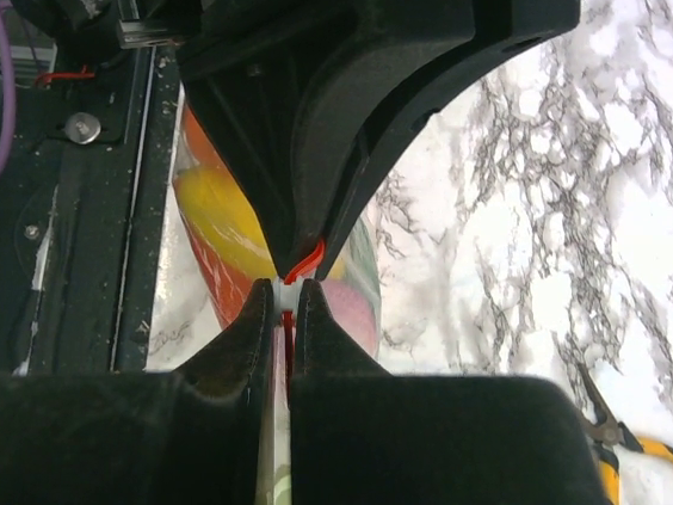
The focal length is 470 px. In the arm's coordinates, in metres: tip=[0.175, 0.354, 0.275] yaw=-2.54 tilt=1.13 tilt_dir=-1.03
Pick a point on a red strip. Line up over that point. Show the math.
Red strip: at (307, 259)
Where the gripper would land: (267, 328)
Offset right in the picture ≈ 0.005 m
Offset up in the picture ≈ 0.011 m
Picture right, in the arm's axes = (cos(yaw), sin(yaw)) = (cos(-2.54), sin(-2.54)) = (-0.824, -0.566)
Picture up, in the arm's axes = (-sin(yaw), cos(yaw)) = (0.566, -0.824)
Move = offset right × picture right + offset up × picture up = 0.005 × (-0.824, -0.566) + 0.011 × (0.566, -0.824) = (0.002, -0.012) m
New position = tip + move = (0.175, 0.354) + (0.002, -0.012) = (0.177, 0.342) m
Distance to move = √(0.002² + (-0.012)²) = 0.012 m
Lined up before the move (within 0.02 m)? 0.012 < 0.02, so yes
